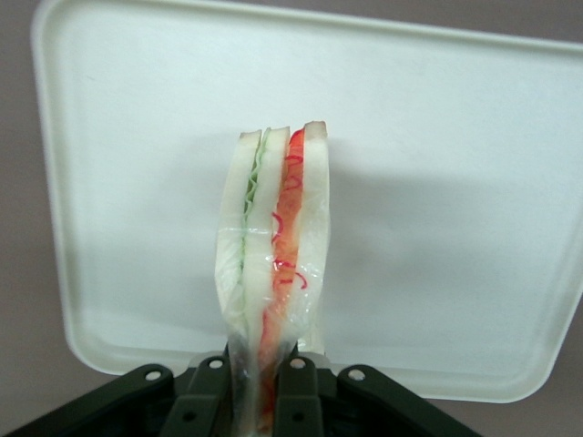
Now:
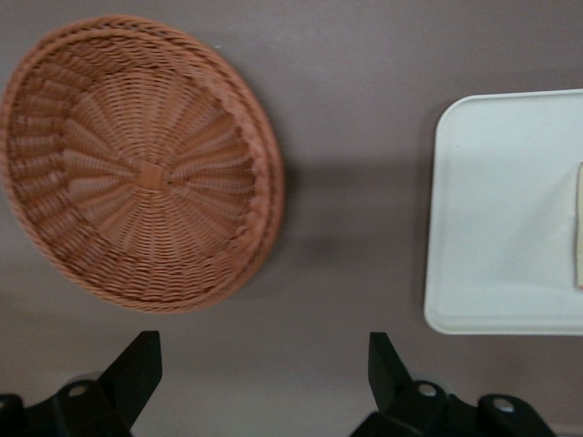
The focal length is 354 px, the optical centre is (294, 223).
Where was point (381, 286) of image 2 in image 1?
[11, 295]
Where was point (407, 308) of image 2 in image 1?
[58, 331]
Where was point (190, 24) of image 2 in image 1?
out of view
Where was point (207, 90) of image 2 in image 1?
out of view
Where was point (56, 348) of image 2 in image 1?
out of view
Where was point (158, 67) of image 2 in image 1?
out of view
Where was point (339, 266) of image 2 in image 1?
out of view
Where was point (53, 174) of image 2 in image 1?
out of view
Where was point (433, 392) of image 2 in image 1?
on the gripper
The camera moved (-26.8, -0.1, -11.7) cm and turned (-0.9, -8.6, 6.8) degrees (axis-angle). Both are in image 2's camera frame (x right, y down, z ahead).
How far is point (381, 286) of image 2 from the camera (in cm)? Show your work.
Match in image 1: (11, 295)
Lens distortion: small
Without the rotation = (11, 295) rotated by (0.9, 8.6, -6.8) degrees = (99, 309)
Parallax in x = 99 - 381 = -282 px
Pixels from centre = 99 - 294 = -195 px
Depth = (focal length * move right - pixels from centre * move ahead) / parallax = (354 * (-26.8) - (-195) * (-11.7)) / (-282) = (-9487.2 - 2281.5) / (-282) = -11768.7 / (-282) = 41.7 cm
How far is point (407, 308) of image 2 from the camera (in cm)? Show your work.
Match in image 1: (58, 331)
Lens distortion: small
Without the rotation = (58, 331) rotated by (0.9, 8.6, -6.8) degrees = (141, 339)
Parallax in x = 141 - 407 = -266 px
Pixels from centre = 141 - 294 = -153 px
Depth = (focal length * move right - pixels from centre * move ahead) / parallax = (354 * (-26.8) - (-153) * (-11.7)) / (-266) = (-9487.2 - 1790.1) / (-266) = -11277.3 / (-266) = 42.4 cm
